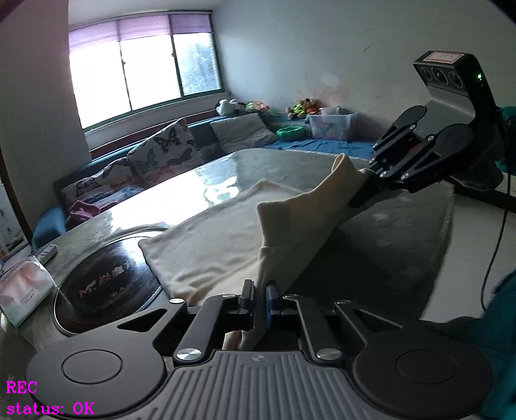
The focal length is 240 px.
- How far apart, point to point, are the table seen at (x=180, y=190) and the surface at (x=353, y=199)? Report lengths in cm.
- approximately 46.6 centimeters
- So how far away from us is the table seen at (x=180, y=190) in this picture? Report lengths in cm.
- approximately 57.9 centimeters
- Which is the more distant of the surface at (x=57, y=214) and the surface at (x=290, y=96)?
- the surface at (x=290, y=96)
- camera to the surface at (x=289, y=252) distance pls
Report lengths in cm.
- approximately 17.9 centimeters
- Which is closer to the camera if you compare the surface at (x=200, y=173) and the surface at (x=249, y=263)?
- the surface at (x=249, y=263)
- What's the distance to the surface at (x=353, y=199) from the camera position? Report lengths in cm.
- approximately 22.0 centimeters
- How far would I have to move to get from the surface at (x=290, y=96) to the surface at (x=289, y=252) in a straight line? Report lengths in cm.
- approximately 268.1 centimeters
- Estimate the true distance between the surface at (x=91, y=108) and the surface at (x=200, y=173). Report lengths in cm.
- approximately 237.6 centimeters
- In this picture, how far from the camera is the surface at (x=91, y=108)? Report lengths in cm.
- approximately 191.4 centimeters
